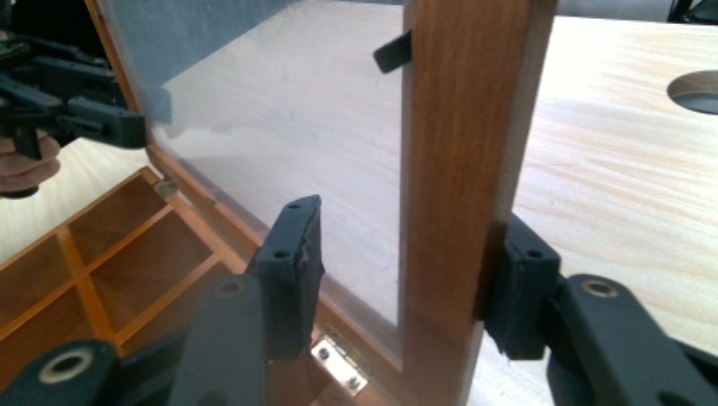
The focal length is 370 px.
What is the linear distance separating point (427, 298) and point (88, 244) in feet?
0.832

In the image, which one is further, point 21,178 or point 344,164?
point 21,178

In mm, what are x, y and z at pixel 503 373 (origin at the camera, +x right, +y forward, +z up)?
(65, 163, -76)

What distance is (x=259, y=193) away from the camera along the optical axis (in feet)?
0.503

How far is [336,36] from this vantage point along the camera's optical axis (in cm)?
7.5

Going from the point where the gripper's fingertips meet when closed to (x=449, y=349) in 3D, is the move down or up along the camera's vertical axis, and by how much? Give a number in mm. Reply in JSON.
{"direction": "down", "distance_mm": 26}

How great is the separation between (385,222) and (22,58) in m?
0.288

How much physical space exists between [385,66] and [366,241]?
0.136 ft

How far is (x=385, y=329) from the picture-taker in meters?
0.097

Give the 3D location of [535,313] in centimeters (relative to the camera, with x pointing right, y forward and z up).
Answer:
(3.5, 7.2, -2.2)

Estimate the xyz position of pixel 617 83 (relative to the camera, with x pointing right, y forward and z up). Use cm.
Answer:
(19.0, 26.8, 8.7)

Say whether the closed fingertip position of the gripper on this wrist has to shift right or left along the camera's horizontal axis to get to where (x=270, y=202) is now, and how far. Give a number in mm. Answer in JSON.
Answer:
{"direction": "left", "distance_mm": 44}

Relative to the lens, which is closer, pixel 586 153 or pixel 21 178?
pixel 586 153

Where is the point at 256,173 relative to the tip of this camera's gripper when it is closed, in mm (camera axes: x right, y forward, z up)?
(-49, 32, 18)

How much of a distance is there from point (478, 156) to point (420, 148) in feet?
0.037

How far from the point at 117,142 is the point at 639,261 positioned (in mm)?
292

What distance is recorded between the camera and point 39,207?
377mm

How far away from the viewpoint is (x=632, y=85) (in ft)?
0.861

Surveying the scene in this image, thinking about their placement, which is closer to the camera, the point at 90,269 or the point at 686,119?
the point at 90,269

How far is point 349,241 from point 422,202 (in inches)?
1.15

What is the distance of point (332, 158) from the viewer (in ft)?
0.290

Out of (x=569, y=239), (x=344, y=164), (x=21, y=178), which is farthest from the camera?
(x=21, y=178)

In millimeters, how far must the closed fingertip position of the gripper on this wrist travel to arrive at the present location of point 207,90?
103

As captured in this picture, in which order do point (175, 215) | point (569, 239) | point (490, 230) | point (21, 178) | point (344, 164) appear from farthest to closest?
point (21, 178) → point (175, 215) → point (569, 239) → point (344, 164) → point (490, 230)

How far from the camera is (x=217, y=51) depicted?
12.7 centimetres

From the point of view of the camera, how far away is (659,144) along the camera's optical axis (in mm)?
222

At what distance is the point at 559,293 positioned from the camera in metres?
0.070
